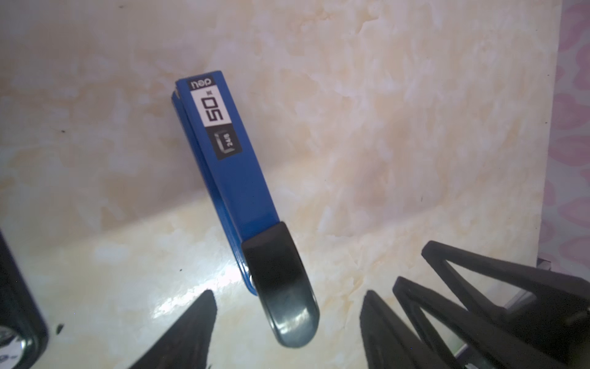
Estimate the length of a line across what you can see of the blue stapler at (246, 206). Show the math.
Physical size ≈ 13.9 cm
Opposite edges: (193, 76), (303, 345)
Size in pixels = √((303 − 193)² + (345 − 76)²) = 291 px
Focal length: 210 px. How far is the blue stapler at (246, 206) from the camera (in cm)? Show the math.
Distance from the camera = focal length × physical size / size in pixels = 210 × 13.9 / 291 = 10.0 cm
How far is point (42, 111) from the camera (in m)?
0.106
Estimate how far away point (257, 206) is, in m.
0.106
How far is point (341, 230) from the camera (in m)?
0.195
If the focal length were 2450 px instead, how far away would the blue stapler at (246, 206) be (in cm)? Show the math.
Distance from the camera = focal length × physical size / size in pixels = 2450 × 13.9 / 291 = 117.0 cm
